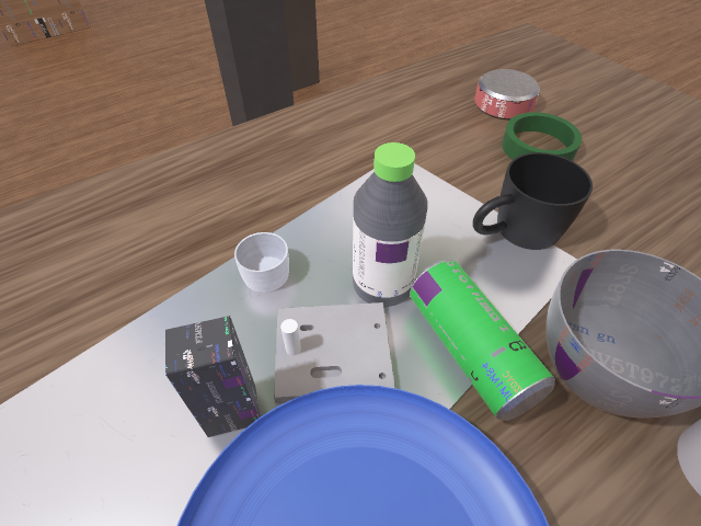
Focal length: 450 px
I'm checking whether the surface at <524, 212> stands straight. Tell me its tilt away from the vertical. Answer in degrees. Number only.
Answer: 3
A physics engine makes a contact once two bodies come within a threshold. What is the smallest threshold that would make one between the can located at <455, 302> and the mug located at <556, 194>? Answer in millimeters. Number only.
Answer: 56
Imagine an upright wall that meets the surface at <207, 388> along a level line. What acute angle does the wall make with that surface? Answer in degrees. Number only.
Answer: 0
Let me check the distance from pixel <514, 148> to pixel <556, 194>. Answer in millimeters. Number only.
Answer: 107
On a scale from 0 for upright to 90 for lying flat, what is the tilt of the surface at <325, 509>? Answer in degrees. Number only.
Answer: 90
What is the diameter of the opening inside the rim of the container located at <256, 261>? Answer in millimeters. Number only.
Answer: 47
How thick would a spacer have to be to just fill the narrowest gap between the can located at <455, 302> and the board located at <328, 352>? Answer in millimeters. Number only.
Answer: 26
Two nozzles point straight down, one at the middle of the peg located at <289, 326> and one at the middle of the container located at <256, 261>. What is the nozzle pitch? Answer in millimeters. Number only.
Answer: 97
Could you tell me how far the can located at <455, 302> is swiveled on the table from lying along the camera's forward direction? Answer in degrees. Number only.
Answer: 26
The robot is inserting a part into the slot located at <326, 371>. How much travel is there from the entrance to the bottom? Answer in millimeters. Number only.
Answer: 7
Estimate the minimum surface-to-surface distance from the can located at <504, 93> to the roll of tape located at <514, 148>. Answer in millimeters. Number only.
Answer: 18
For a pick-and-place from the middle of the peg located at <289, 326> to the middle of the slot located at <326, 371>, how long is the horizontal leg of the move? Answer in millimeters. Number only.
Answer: 36
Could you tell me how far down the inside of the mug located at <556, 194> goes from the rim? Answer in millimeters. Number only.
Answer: 67
